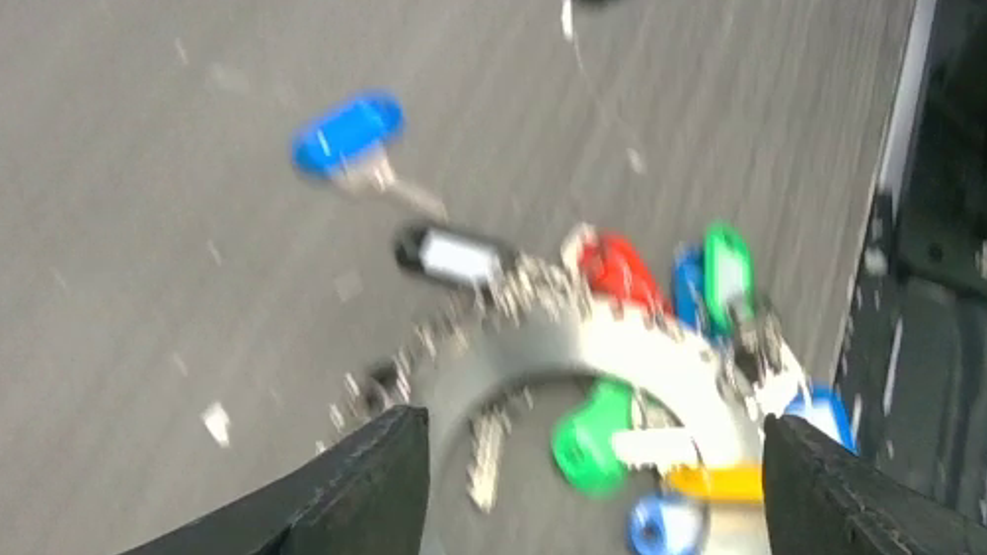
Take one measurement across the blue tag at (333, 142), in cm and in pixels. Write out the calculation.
Actual size ≈ 4.8 cm
Opposite edges: (296, 165), (397, 104)
Apparent size = √((397 − 296)² + (165 − 104)²) = 118 px
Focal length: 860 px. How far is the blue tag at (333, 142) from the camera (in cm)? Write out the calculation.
Distance from the camera = focal length × actual size ÷ apparent size = 860 × 4.8 ÷ 118 = 35.0 cm
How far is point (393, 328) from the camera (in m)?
0.300
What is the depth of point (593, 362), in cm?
29.3
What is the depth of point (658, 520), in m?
0.268
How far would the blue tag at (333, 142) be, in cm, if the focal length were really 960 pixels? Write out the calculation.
Distance from the camera = focal length × actual size ÷ apparent size = 960 × 4.8 ÷ 118 = 39.1 cm
